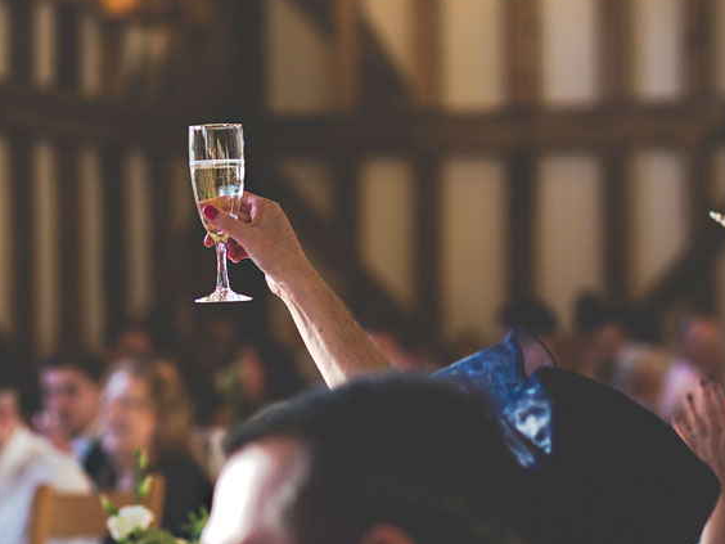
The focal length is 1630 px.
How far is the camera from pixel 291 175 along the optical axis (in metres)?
11.7

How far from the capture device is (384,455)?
131 centimetres

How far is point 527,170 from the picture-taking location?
11.4 meters

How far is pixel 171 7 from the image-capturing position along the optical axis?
34.4 ft

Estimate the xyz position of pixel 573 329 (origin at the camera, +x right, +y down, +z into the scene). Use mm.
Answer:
(1366, 373, 10657)

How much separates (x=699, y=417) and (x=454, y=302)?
9.00 m

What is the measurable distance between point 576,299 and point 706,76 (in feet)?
5.71

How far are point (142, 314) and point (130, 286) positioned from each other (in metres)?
0.24

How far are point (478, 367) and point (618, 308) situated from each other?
27.0ft

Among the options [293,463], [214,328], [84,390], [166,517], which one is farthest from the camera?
[214,328]

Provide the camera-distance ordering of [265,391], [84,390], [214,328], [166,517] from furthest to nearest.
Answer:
[214,328]
[265,391]
[84,390]
[166,517]

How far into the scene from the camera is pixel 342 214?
11.7 m

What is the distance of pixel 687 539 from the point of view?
5.83 ft

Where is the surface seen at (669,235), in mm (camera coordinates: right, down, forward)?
(2084, -246, 11223)

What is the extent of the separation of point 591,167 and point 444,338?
5.22 feet

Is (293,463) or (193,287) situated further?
(193,287)

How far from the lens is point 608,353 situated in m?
9.12

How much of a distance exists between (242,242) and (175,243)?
9.04 meters

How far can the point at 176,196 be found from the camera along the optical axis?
11.3 metres

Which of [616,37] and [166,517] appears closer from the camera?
[166,517]

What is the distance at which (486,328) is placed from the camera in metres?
11.6

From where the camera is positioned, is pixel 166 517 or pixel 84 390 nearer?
pixel 166 517

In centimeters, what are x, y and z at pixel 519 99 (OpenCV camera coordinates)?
(110, -121, 1149)
